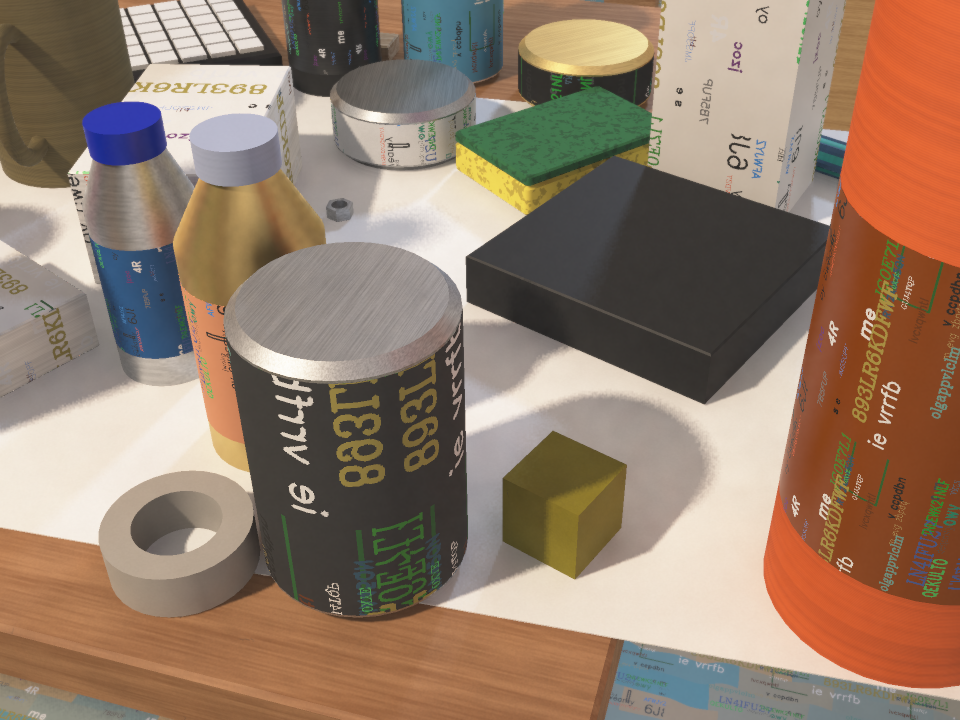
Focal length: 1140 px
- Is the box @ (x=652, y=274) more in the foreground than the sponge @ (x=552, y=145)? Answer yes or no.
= yes
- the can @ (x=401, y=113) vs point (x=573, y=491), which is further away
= can @ (x=401, y=113)
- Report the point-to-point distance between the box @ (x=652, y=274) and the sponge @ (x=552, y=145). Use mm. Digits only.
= 140
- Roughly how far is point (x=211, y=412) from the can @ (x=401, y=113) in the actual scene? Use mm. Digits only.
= 253
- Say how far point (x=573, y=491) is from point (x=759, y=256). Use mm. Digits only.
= 187
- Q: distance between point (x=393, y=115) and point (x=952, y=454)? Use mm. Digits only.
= 402
